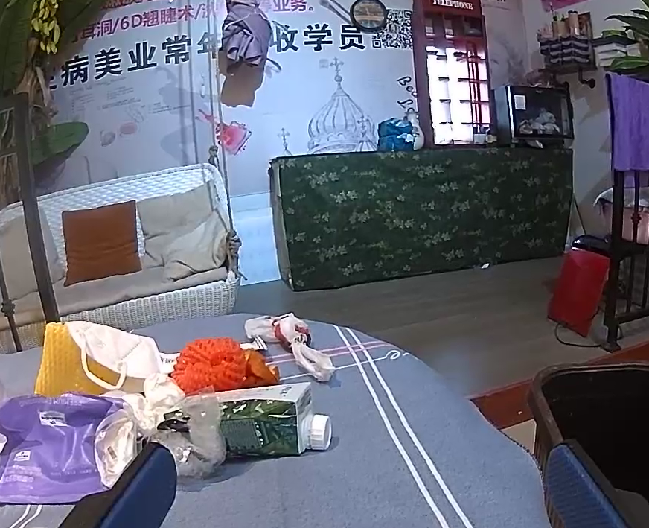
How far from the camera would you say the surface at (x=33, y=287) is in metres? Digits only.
1.72
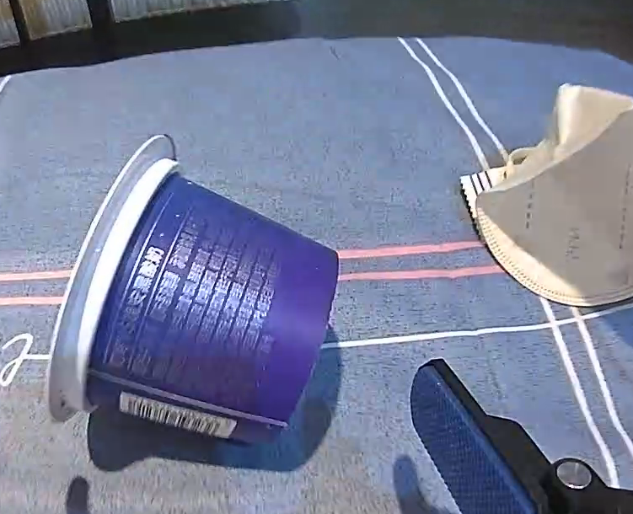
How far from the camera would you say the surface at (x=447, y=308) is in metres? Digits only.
0.20
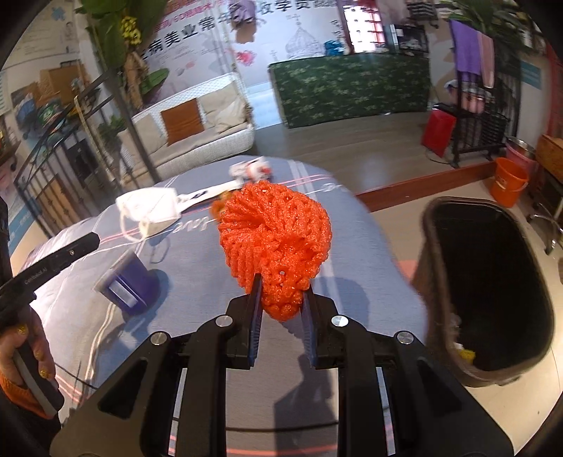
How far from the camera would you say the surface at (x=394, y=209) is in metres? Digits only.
1.14
